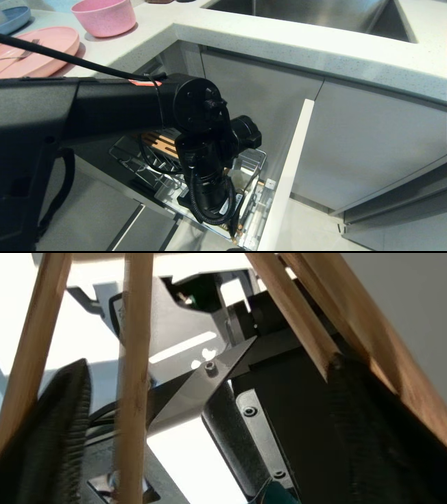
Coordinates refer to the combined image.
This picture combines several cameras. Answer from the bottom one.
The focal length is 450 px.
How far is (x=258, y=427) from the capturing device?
37.6 cm

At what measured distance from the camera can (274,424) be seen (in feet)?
1.087

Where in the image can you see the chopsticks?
(135,349)

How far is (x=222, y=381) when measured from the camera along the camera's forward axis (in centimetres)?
36.5

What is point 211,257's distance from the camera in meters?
0.158

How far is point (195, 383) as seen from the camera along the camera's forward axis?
374mm
